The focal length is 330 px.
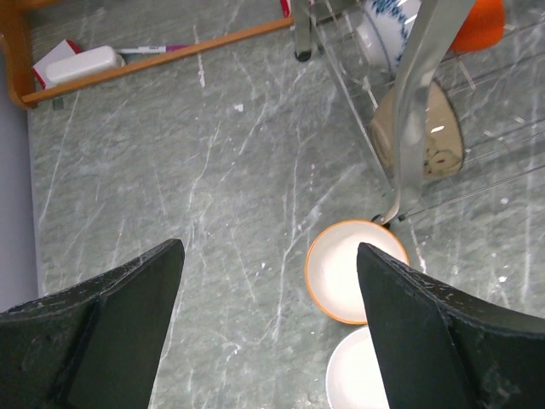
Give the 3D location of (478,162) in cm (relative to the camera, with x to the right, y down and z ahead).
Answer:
(26.2, -5.7, 41.9)

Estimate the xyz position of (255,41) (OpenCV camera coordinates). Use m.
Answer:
(-0.024, -0.244, 0.488)

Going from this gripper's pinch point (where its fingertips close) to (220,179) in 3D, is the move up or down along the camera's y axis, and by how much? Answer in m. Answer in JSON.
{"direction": "up", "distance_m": 0.057}

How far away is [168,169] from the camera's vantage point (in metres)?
0.469

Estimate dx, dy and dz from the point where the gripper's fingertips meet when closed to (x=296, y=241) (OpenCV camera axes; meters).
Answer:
(0.031, 0.026, 0.280)

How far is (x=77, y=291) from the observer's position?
3.50 inches

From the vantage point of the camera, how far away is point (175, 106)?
19.09 inches

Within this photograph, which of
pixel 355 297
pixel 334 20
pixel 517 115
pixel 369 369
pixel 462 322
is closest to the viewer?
pixel 462 322

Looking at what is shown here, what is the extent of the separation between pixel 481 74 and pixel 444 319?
48.1 cm

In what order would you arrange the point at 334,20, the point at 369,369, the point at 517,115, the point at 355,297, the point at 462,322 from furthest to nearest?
the point at 334,20 → the point at 517,115 → the point at 355,297 → the point at 369,369 → the point at 462,322

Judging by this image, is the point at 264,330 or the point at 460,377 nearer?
the point at 460,377

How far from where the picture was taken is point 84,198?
477mm

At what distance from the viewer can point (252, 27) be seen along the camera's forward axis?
48.1 centimetres

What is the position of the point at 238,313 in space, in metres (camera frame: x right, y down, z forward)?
(-0.042, 0.136, 0.422)

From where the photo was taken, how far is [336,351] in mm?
341

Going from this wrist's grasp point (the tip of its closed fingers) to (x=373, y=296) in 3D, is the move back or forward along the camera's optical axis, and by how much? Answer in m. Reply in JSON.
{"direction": "back", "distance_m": 0.022}

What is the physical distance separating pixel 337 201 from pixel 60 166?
0.408 meters

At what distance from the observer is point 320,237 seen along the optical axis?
0.377 metres

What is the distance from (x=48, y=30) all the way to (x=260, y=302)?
1.799 ft

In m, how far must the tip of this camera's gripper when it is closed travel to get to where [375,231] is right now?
0.254

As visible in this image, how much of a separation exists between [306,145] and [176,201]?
0.633ft

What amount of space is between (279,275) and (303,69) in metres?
0.288

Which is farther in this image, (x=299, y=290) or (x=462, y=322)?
(x=299, y=290)

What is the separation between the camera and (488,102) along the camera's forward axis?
0.431 metres

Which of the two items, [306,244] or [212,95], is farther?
[212,95]

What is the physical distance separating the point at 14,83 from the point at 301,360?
1.832 feet

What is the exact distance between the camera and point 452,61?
0.446 m
